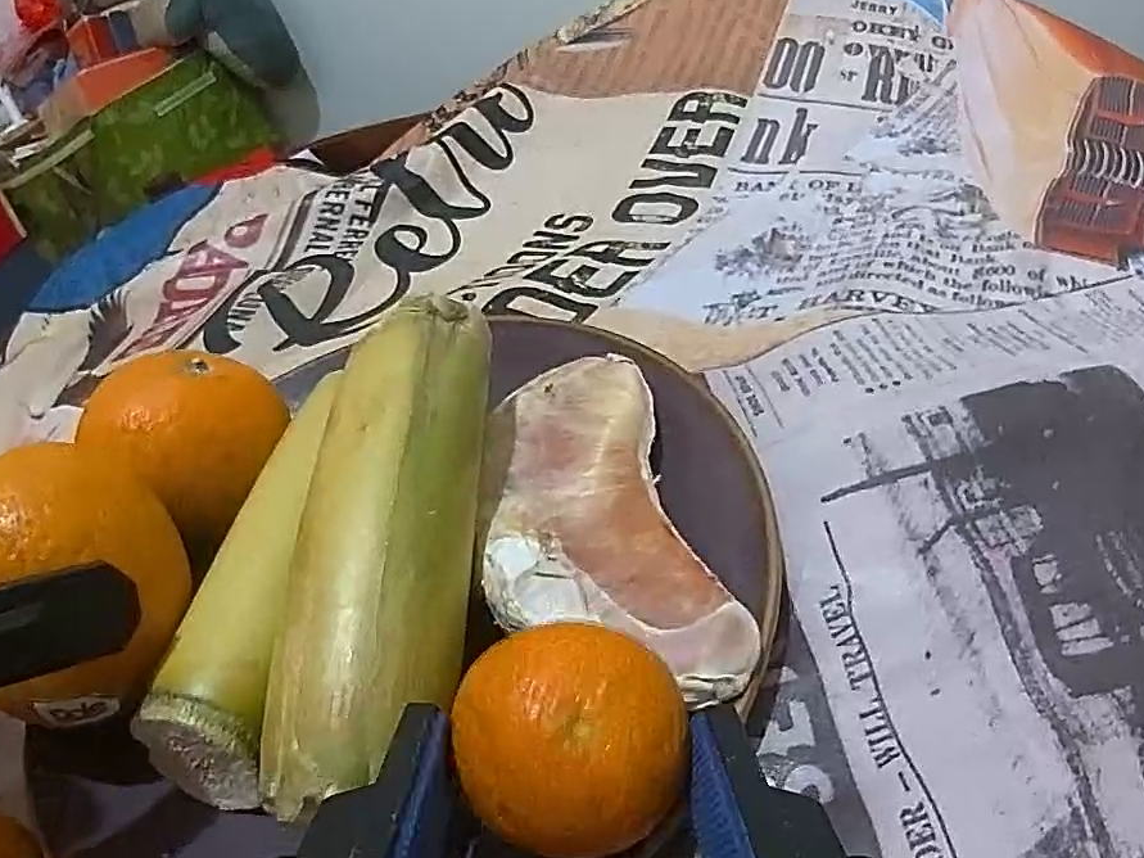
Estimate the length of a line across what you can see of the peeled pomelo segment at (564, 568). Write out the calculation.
Physical span ≈ 4.1 cm
Opposite edges: (489, 603), (669, 521)
Apparent span = √((669 − 489)² + (603 − 521)²) = 198 px
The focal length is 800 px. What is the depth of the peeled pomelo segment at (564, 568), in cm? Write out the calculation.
Distance = focal length × physical span ÷ apparent span = 800 × 4.1 ÷ 198 = 16.6 cm
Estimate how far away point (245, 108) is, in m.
1.430
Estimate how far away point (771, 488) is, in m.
0.178
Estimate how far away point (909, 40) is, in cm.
38.7
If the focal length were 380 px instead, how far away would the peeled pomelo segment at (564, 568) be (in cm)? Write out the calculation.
Distance = focal length × physical span ÷ apparent span = 380 × 4.1 ÷ 198 = 7.9 cm
